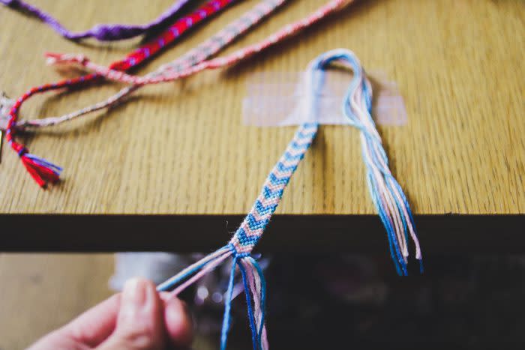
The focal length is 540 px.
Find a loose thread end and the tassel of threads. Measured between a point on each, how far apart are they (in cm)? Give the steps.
Loose thread end: at (41, 169), depth ~ 26.0 cm
Tassel of threads: at (376, 163), depth ~ 25.7 cm
Gap across the image ~ 16.0 cm
Depth gap = 26.0 - 25.7 = 0.3 cm
Distance = sqrt(gap across the image**2 + depth gap**2) = sqrt(16.0**2 + 0.3**2) = 16.0 cm
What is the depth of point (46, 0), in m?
0.327
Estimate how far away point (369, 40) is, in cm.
30.1
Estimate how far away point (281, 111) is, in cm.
28.1
